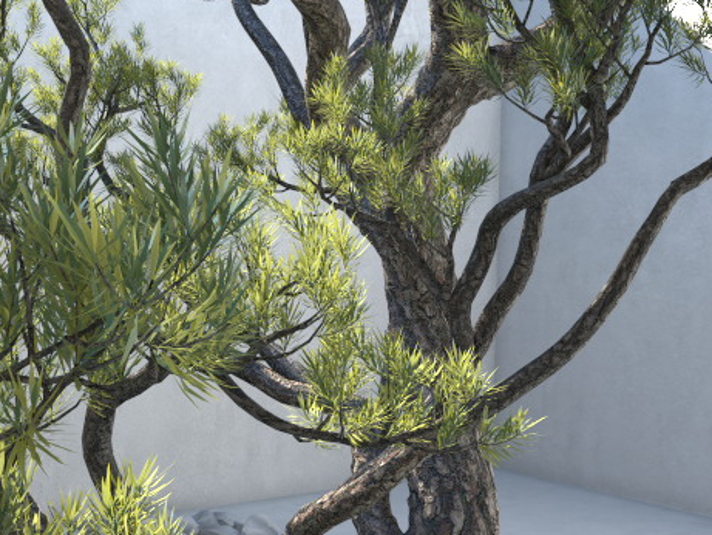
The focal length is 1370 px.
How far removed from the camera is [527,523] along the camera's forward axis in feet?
17.7

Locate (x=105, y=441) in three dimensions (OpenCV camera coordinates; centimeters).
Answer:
(-25, 17, 132)

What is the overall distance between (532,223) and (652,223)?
0.14m

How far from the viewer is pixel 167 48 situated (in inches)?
206

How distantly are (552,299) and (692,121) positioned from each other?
1.03m

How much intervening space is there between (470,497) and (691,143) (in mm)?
3764

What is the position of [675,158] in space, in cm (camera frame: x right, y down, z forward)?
(128, -44, 570)

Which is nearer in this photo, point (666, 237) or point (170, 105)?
point (170, 105)

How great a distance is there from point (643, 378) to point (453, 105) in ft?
13.0

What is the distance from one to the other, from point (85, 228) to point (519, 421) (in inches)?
28.0

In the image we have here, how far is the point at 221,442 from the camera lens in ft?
18.0

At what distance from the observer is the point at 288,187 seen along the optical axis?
2.46 metres

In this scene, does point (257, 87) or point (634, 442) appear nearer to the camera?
point (257, 87)

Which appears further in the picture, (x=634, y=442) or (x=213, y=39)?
(x=634, y=442)

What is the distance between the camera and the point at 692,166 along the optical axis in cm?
564

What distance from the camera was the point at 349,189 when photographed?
165 centimetres

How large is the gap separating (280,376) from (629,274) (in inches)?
36.5

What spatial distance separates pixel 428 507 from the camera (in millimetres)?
2166

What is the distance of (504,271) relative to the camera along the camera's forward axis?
642cm

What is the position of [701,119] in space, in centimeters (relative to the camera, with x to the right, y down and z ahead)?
(136, -58, 561)

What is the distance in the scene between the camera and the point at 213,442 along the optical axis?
5.46 m

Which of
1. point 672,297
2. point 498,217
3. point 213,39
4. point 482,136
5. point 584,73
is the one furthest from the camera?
point 482,136

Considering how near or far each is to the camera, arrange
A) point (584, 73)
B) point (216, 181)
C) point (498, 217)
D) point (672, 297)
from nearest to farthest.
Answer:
1. point (216, 181)
2. point (584, 73)
3. point (498, 217)
4. point (672, 297)
